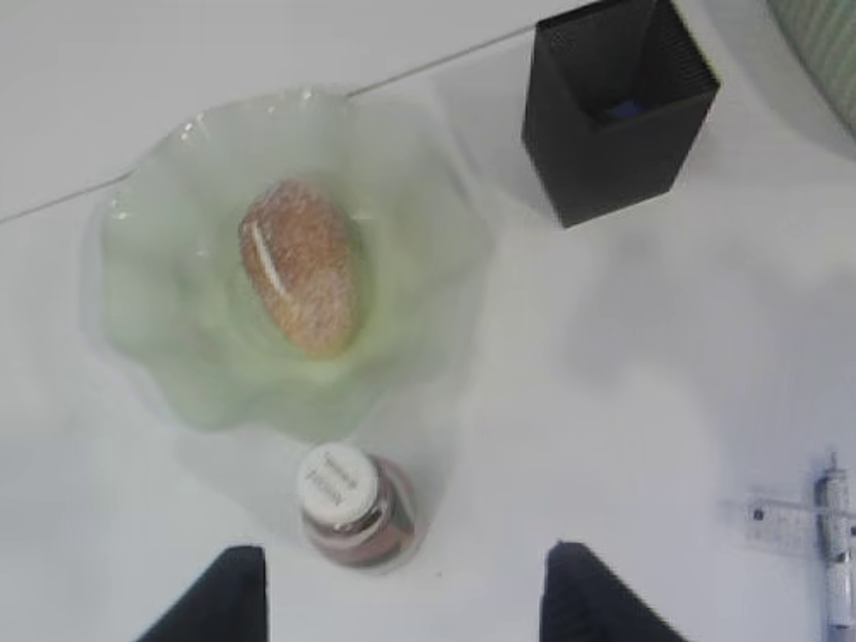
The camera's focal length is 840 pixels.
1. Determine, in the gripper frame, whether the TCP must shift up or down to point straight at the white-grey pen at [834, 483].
down
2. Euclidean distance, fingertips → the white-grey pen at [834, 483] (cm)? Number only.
41.2
